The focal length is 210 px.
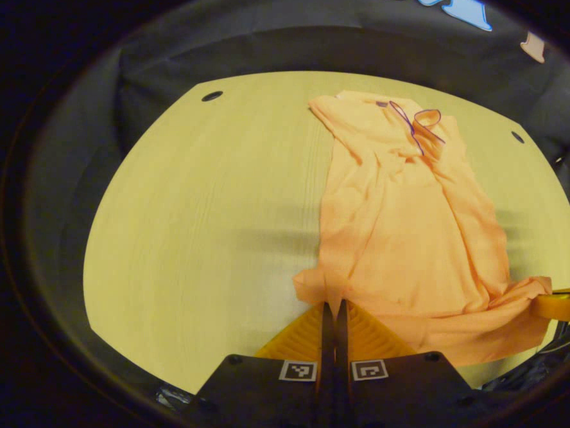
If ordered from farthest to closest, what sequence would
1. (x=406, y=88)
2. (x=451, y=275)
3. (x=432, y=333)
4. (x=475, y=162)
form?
(x=406, y=88)
(x=475, y=162)
(x=451, y=275)
(x=432, y=333)

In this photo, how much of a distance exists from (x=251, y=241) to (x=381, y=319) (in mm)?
159

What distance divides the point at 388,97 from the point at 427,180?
26.7 cm

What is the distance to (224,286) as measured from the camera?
19.8 cm

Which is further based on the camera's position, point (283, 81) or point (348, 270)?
point (283, 81)

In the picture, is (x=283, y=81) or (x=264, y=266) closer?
(x=264, y=266)

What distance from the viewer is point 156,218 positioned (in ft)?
0.853

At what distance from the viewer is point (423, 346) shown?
0.118 metres

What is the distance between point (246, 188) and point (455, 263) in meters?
0.268

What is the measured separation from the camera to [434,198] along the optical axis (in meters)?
0.203

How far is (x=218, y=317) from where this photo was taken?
0.181m

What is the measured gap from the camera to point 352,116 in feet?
0.942

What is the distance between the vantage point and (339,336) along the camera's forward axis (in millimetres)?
94

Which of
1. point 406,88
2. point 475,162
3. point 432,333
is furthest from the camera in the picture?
point 406,88

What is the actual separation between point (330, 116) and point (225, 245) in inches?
10.55

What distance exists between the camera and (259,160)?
0.282 metres

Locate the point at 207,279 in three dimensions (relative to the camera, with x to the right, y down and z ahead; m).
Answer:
(-0.088, 0.078, 0.205)

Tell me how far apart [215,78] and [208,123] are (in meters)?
0.347

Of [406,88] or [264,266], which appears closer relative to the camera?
[264,266]

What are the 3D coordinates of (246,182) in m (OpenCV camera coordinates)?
(-0.051, -0.046, 0.264)

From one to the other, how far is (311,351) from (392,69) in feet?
2.212

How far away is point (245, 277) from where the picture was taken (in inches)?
7.89

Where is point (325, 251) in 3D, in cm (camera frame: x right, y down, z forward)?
(3.8, 4.2, 19.5)
